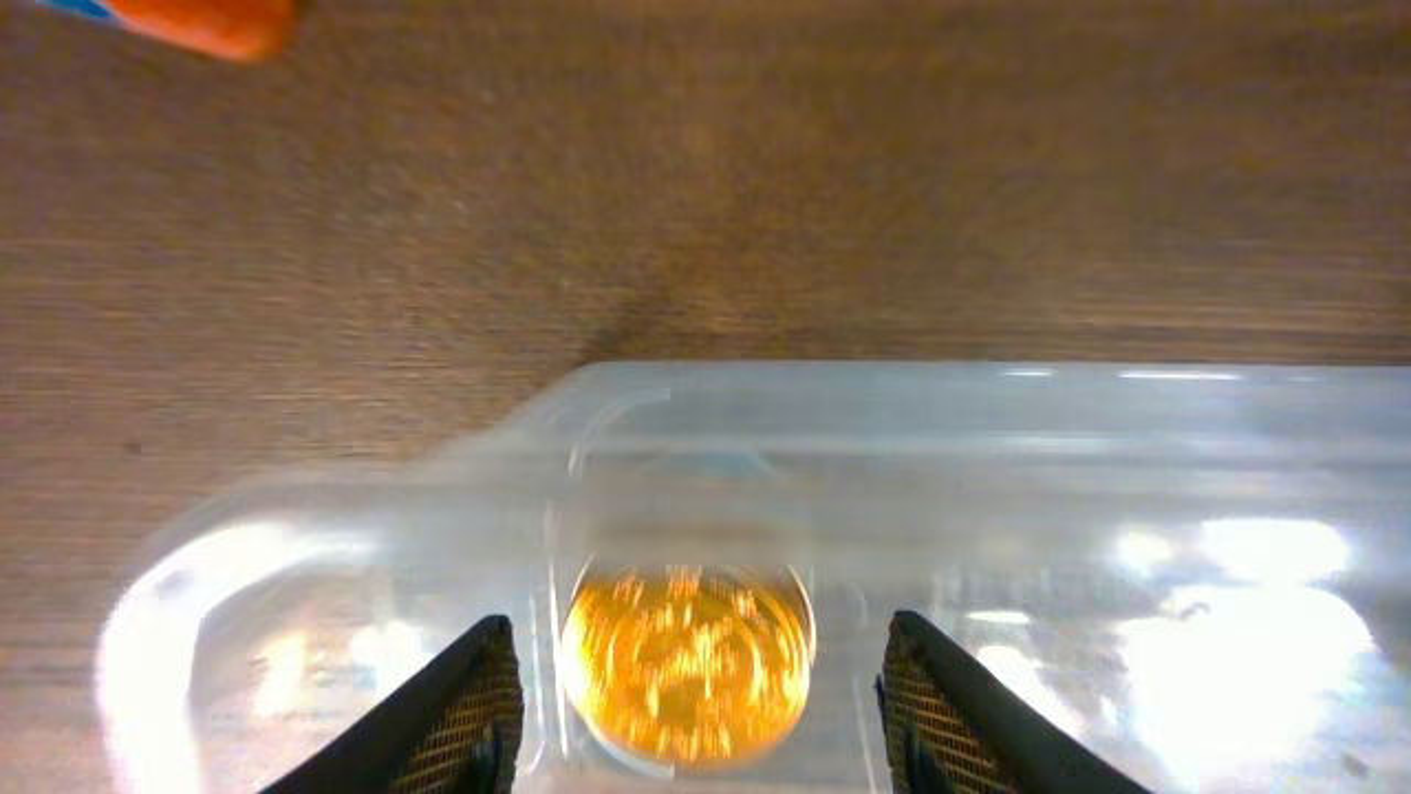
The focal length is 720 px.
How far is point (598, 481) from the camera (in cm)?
16.5
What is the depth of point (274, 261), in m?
0.16
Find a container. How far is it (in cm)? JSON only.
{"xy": [1134, 519], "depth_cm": 15.8}
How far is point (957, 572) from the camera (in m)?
0.16
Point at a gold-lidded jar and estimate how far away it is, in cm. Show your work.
Location: (688, 636)
Edges: (561, 661), (810, 672)
Size in pixels = sqrt((810 - 561)^2 + (672 - 661)^2) = 249 px
Physical size: about 3.9 cm
Distance = focal length * physical size / size in pixels = 720 * 3.9 / 249 = 11.3 cm
